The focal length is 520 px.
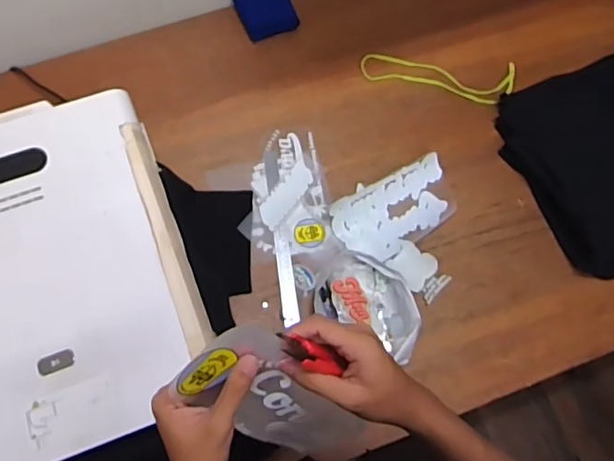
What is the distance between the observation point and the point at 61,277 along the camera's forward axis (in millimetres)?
703

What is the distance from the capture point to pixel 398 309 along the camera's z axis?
0.89 m

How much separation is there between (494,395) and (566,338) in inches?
6.97

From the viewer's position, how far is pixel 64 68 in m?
1.01

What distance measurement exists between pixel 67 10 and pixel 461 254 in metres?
0.88

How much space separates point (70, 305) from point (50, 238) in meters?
0.10

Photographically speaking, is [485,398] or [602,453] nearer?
[485,398]

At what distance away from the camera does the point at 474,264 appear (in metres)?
0.97

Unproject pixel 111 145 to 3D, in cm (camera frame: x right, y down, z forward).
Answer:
(-29.7, -12.9, 77.1)

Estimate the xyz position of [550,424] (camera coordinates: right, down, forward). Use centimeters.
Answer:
(76.1, 61.1, 169.5)

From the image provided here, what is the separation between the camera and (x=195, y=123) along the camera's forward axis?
0.99 metres

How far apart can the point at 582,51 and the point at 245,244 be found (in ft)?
2.95

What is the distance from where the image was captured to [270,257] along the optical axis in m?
0.92

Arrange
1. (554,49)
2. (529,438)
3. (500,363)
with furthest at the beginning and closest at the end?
(529,438) > (554,49) > (500,363)

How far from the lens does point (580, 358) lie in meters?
0.94

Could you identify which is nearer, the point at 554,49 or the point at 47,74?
the point at 47,74

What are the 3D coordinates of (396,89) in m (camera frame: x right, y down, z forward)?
(0.178, -0.283, 1.066)

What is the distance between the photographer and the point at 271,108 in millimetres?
1022

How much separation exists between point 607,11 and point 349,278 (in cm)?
89.8

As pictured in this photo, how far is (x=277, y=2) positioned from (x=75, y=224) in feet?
2.09

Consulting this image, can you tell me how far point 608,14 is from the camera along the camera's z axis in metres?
1.24

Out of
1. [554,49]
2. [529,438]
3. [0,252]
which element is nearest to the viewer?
[0,252]

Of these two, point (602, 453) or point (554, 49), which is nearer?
point (554, 49)
